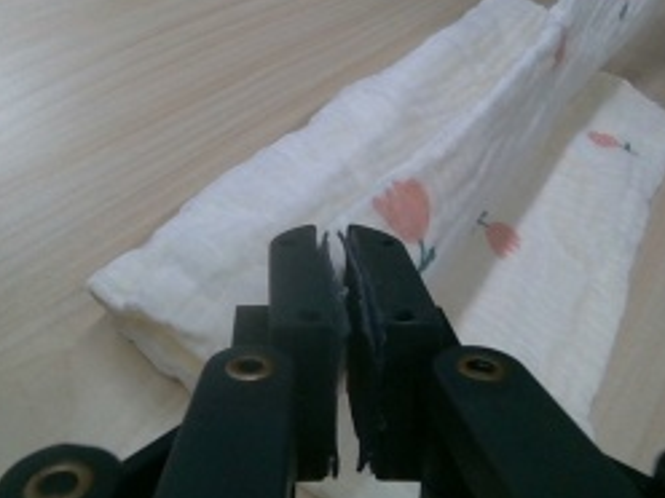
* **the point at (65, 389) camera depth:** 16.4 cm
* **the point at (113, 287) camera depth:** 16.3 cm
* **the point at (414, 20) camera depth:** 34.1 cm
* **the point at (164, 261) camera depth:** 16.0 cm
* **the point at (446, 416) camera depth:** 6.8 cm
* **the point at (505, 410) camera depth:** 6.5 cm
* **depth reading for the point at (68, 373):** 16.7 cm
